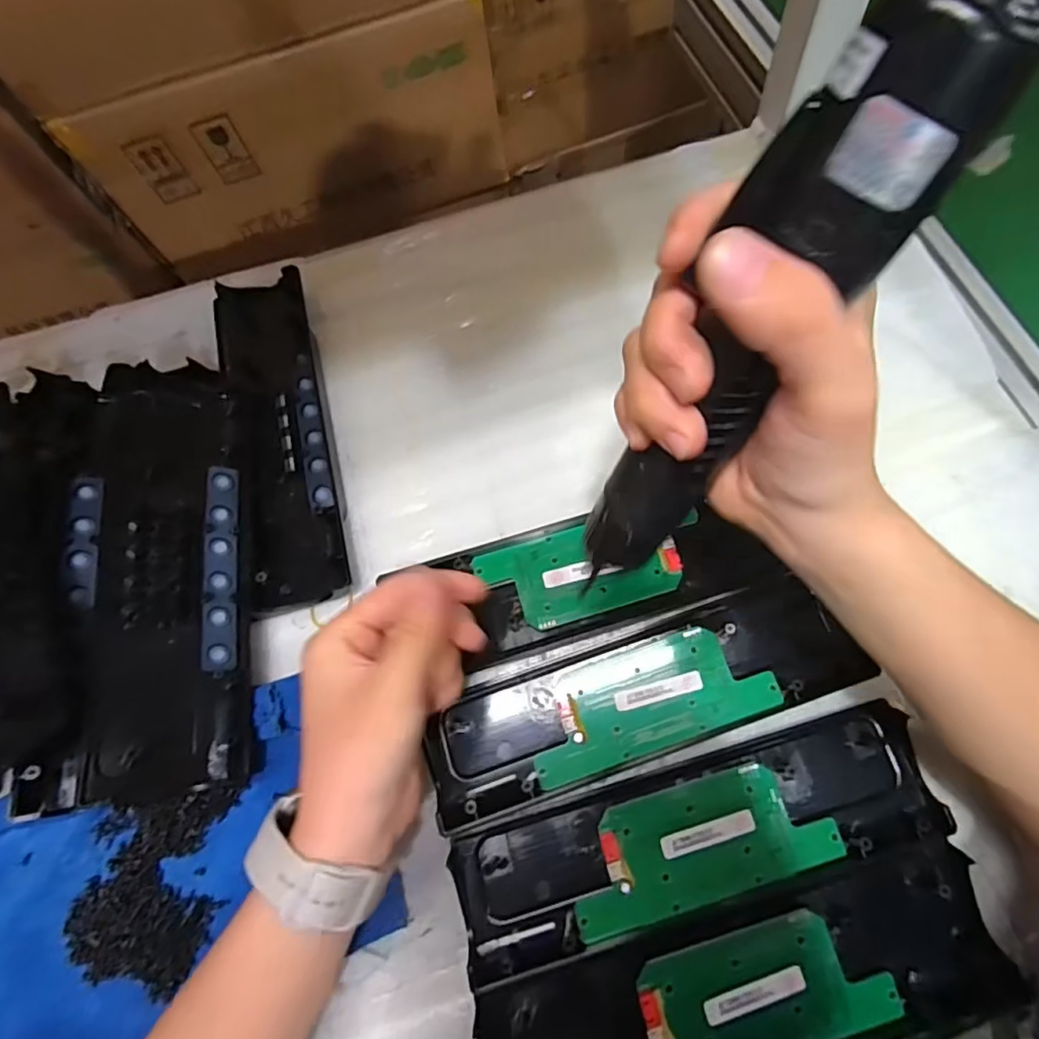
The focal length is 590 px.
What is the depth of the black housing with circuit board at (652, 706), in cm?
32.5
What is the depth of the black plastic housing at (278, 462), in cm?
38.9
